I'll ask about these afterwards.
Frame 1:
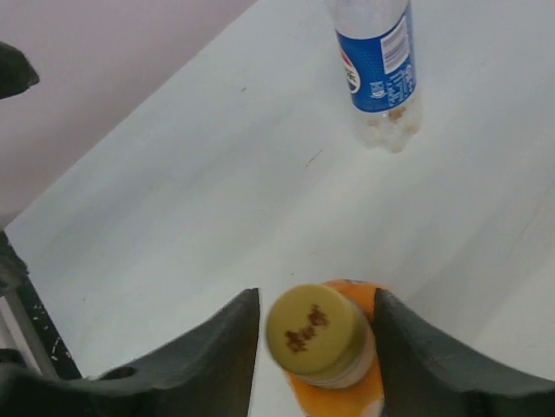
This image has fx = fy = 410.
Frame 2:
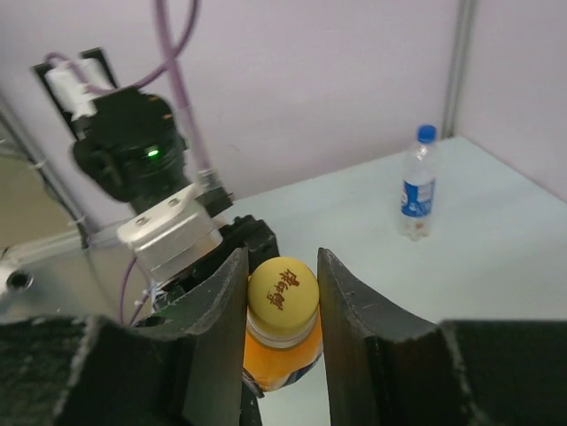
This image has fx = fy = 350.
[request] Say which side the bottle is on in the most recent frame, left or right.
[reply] right
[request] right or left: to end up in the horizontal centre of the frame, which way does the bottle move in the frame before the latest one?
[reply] left
